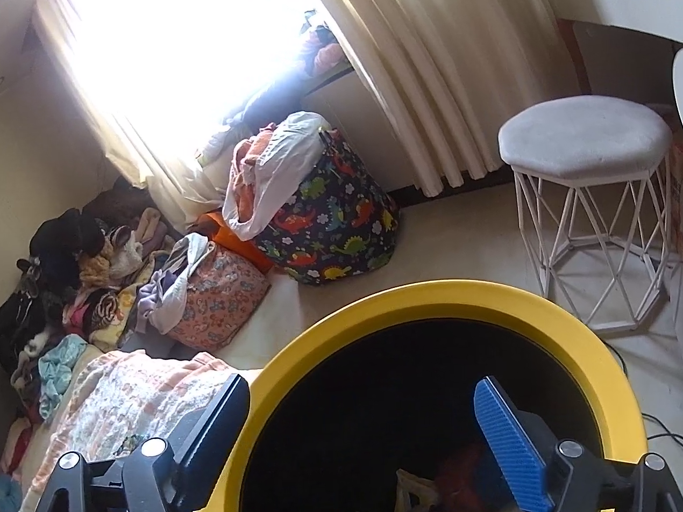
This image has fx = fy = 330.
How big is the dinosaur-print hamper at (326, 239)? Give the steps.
Real size ≈ 49.3 cm
Edge pixels: (300, 282), (368, 174)
Size in the image = √((368 − 300)² + (282 − 174)²) = 128 px
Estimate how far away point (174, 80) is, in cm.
137.5
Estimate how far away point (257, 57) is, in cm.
125.5
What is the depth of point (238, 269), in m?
1.463
